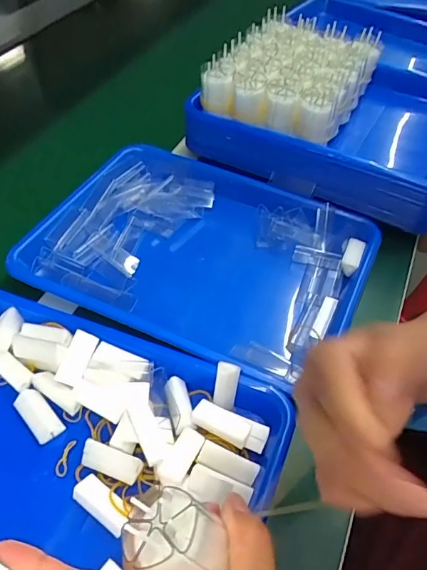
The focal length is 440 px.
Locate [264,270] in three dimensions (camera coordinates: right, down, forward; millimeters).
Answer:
(56, -16, 481)

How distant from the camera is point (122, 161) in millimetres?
561

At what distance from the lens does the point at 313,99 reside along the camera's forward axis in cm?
49.4

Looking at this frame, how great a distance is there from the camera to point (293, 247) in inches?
19.18

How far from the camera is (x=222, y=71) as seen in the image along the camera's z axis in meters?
0.53

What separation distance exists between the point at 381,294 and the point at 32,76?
1.48 m

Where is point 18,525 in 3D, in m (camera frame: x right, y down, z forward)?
(-0.140, 0.173, 0.306)

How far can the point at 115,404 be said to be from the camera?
347 millimetres

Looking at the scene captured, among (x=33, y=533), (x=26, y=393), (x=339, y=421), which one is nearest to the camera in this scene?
(x=339, y=421)

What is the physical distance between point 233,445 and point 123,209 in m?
0.31

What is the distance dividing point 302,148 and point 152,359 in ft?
0.98

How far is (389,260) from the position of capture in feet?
1.74

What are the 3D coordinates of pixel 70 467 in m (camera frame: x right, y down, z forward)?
(-0.110, 0.141, 0.333)

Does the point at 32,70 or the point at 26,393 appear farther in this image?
the point at 32,70

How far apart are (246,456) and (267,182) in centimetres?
33.1

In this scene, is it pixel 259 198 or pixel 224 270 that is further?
pixel 259 198

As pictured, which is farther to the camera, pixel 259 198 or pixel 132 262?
pixel 259 198

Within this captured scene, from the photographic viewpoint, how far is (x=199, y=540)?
18.6cm

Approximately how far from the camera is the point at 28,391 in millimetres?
364

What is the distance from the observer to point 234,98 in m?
0.53

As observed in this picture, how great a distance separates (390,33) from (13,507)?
99.1 centimetres

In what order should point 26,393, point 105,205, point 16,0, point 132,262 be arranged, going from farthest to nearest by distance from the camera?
point 16,0
point 105,205
point 132,262
point 26,393

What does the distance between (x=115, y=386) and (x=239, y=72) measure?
389 millimetres
